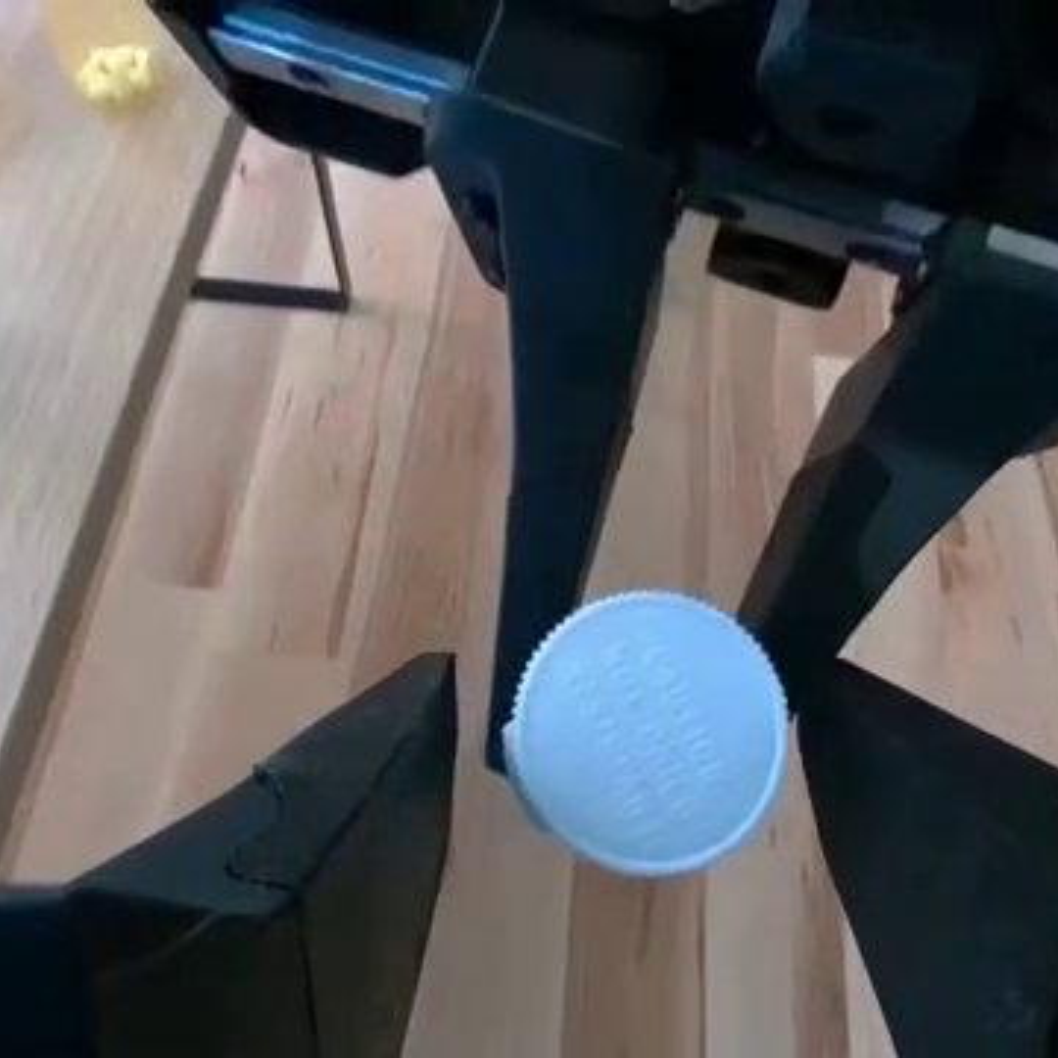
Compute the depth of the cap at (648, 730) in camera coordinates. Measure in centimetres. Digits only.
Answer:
9
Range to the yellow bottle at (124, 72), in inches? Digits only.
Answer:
10
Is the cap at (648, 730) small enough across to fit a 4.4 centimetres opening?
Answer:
Yep.
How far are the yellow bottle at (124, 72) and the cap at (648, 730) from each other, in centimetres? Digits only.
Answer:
24
